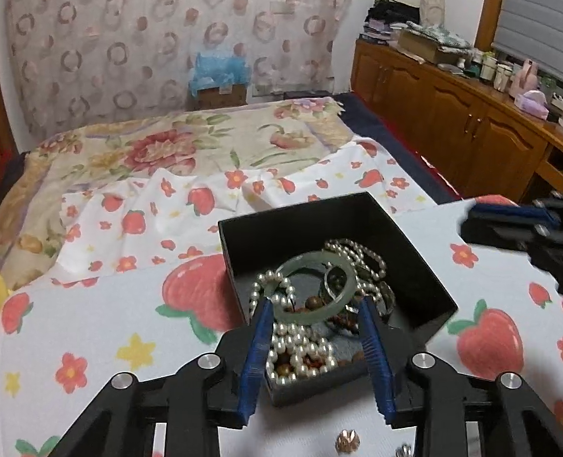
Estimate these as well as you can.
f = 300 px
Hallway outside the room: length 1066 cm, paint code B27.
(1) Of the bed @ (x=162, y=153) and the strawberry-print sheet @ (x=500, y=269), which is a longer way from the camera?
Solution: The bed.
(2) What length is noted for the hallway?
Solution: 1066 cm
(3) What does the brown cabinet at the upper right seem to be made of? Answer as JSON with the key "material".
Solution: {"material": "wood"}
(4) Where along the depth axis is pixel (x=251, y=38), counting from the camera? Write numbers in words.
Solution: One thousand six hundred twenty millimetres.
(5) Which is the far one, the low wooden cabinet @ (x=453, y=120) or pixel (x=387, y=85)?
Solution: Pixel (x=387, y=85).
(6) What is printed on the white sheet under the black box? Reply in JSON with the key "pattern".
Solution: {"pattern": "fruits and flowers"}
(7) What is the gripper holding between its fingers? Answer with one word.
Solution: Nothing
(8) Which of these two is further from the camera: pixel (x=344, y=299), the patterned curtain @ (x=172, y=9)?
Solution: The patterned curtain @ (x=172, y=9).
